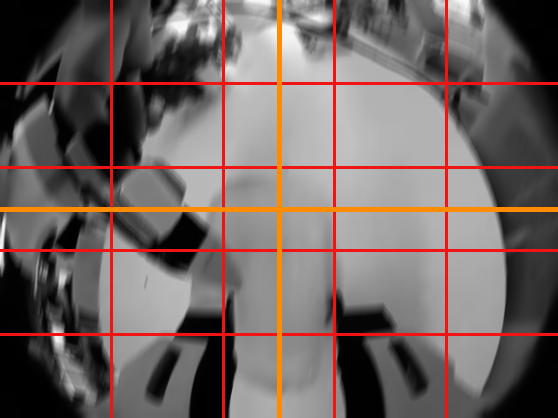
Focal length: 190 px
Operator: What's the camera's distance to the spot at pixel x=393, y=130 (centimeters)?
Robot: 19.9 cm.
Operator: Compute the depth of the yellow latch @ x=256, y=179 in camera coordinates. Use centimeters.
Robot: 25.9 cm.
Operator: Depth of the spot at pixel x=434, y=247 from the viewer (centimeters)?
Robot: 13.6 cm.
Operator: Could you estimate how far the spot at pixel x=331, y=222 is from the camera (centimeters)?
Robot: 19.2 cm.
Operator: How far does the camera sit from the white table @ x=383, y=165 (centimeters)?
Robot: 18.9 cm.
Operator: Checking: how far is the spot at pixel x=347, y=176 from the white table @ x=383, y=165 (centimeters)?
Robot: 4.7 cm.
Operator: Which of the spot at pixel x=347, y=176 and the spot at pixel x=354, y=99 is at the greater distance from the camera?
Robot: The spot at pixel x=354, y=99.
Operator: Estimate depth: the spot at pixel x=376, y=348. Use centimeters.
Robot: 4.8 cm.
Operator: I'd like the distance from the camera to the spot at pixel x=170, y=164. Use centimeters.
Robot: 41.5 cm.
